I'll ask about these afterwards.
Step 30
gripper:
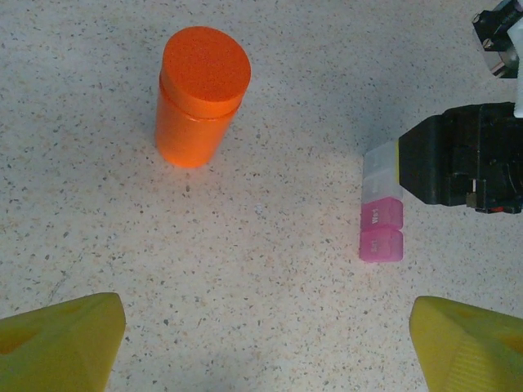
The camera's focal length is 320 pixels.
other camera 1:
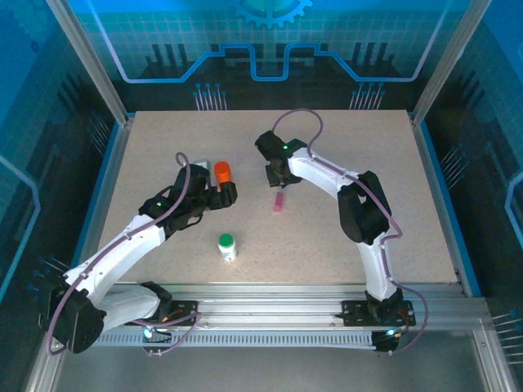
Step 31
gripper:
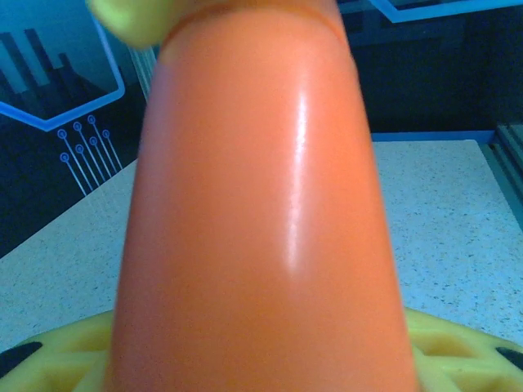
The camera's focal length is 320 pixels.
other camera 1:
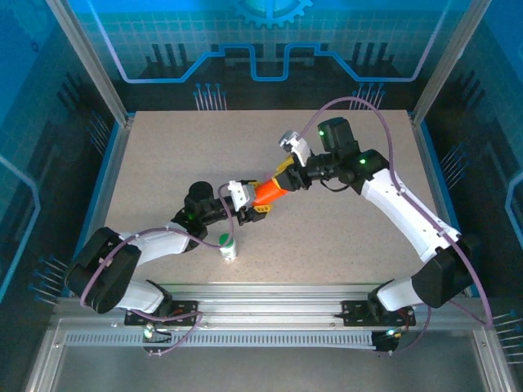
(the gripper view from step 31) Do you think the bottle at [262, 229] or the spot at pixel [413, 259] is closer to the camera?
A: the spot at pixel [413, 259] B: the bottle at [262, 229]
B
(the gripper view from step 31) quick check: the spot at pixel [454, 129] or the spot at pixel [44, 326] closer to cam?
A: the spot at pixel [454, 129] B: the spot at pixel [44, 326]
B
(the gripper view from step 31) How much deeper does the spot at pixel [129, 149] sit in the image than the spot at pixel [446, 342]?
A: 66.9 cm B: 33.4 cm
A
